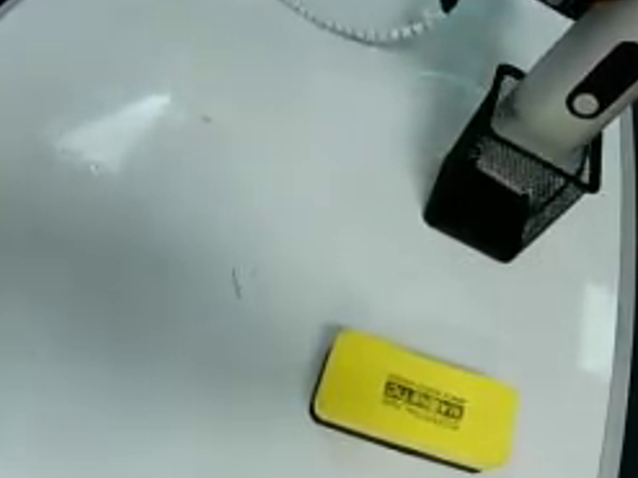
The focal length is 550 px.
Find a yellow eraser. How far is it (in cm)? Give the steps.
Pixel: (388, 394)
Opposite edges: (403, 450), (433, 359)
Size in pixels = sqrt((433 - 403)^2 + (450 - 359)^2) = 96 px
True size: about 5.1 cm
Depth = focal length * true size / size in pixels = 550 * 5.1 / 96 = 29.2 cm
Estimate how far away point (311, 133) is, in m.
0.37
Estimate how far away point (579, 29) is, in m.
0.24
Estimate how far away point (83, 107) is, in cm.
32.6
